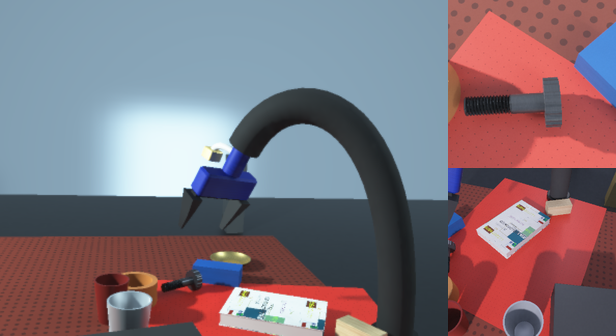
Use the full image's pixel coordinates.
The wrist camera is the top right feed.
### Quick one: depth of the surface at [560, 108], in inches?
10.6

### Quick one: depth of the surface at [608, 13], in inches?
13.3

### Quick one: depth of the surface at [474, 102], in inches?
11.2

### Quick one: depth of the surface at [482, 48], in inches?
13.1

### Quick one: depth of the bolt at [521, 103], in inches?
11.1

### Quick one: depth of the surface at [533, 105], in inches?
11.1

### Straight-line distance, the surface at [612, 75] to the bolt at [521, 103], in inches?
3.4

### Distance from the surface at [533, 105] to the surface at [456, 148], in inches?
3.8

